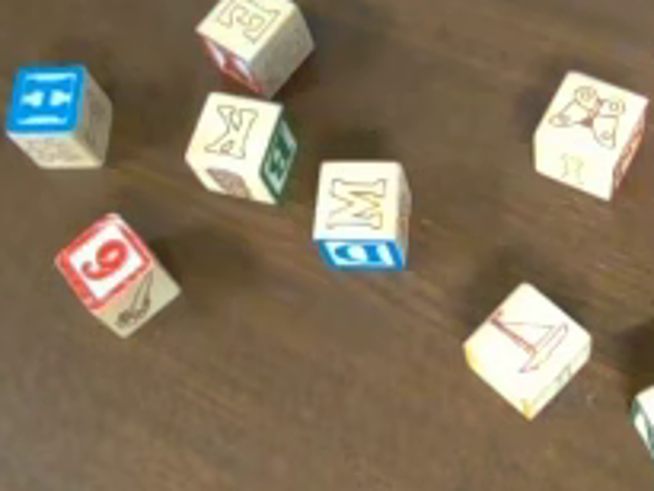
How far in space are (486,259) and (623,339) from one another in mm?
58

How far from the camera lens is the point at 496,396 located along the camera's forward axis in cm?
36.9

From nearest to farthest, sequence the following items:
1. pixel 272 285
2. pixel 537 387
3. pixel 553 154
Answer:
pixel 537 387 < pixel 553 154 < pixel 272 285

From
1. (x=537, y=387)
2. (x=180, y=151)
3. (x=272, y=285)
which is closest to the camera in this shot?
(x=537, y=387)

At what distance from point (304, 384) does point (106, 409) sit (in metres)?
0.08

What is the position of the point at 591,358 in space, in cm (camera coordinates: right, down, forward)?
(9.5, 4.1, 36.8)

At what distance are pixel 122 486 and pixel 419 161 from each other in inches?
6.67

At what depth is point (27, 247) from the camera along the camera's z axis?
0.43m

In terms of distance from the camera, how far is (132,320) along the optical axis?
400 millimetres

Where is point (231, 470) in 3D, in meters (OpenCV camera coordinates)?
(-0.035, 0.083, 0.378)

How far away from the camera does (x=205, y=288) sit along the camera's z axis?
0.41 meters

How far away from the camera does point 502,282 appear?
386 millimetres

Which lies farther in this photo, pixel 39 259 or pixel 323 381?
pixel 39 259

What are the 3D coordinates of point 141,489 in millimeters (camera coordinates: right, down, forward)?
(-69, 91, 382)

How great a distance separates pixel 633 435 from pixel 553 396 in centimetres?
3.0

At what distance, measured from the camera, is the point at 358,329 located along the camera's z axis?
389 mm

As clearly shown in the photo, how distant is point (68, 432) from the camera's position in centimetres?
39.6

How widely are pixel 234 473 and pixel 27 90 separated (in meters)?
0.17

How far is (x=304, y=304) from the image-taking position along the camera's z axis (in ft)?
1.30

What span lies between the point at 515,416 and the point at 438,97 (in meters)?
0.13

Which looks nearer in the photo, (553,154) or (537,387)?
(537,387)

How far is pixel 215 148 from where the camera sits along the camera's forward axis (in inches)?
15.54

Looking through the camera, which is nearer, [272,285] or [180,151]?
[272,285]
